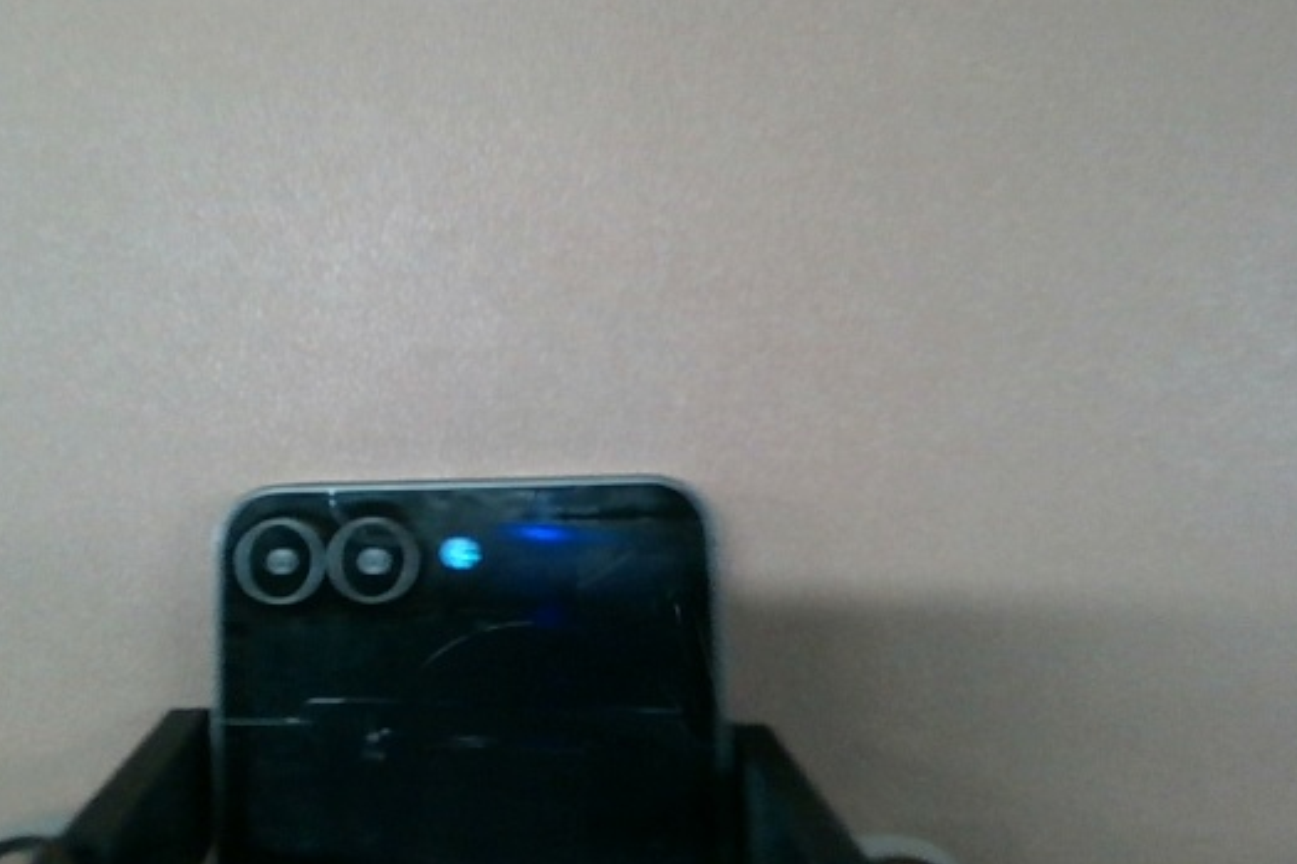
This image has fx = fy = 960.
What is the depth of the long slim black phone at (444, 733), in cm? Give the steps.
Physical size ≈ 7.2 cm
Edge pixels: (216, 738), (718, 729)
Size in the image = √((718 - 216)² + (738 - 729)²) = 502 px
Distance from the camera = focal length × physical size / size in the image = 960 × 7.2 / 502 = 13.8 cm
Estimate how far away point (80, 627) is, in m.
0.150
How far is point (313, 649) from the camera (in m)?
0.137
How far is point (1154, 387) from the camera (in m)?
0.147
